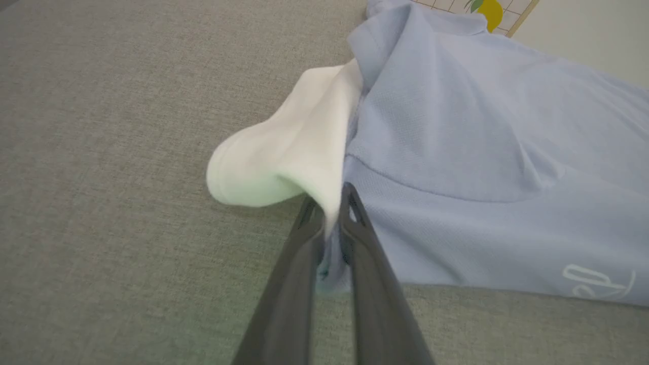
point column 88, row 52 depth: 18 centimeters
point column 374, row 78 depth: 13 centimeters
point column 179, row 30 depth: 20 centimeters
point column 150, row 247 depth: 12 centimeters
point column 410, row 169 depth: 13 centimeters
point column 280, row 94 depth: 18 centimeters
